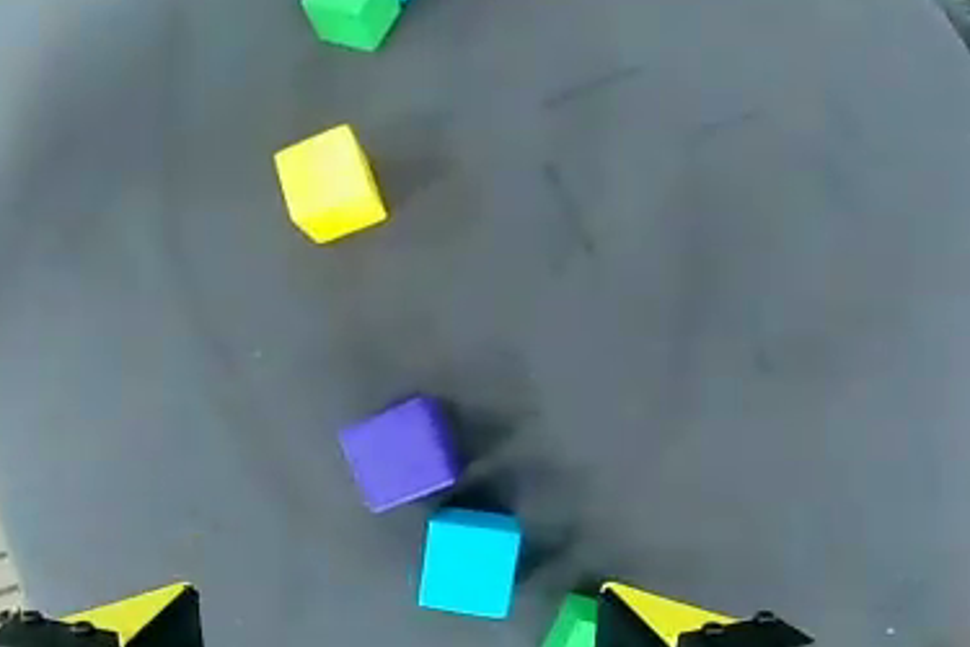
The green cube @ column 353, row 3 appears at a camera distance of 18 centimetres.
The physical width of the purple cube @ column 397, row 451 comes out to 3 centimetres.
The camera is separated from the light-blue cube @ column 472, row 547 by 17 centimetres.
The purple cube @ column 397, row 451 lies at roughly 18 centimetres from the camera.
